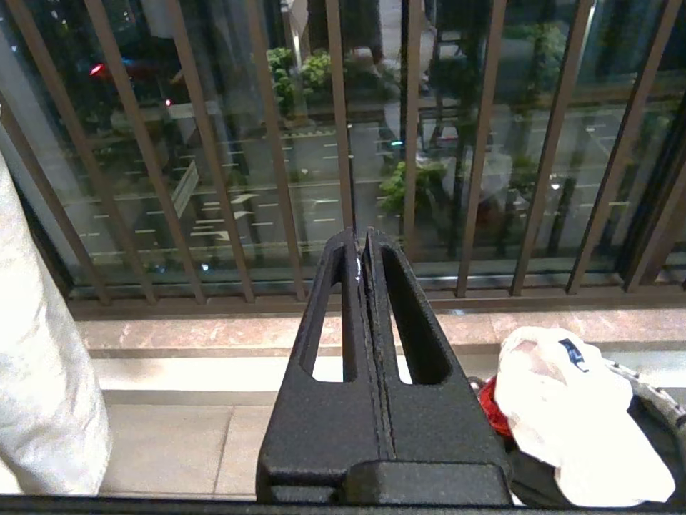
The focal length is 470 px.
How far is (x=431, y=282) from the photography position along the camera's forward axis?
113.1 centimetres

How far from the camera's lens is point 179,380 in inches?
46.71

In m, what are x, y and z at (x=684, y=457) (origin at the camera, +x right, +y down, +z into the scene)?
(0.552, 0.324, 0.772)

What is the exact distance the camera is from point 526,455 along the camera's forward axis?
78.2cm

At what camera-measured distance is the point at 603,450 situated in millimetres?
778

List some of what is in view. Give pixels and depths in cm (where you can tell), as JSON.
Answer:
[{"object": "balcony railing", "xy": [482, 142]}, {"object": "garment", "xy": [567, 408]}, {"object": "stone sill", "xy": [204, 337]}, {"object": "laundry basket", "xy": [682, 428], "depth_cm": 79.1}]

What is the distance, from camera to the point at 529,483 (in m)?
0.747

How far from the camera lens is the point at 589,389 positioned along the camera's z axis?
80.7 cm

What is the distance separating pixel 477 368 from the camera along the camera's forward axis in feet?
3.575

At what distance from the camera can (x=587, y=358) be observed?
808 mm
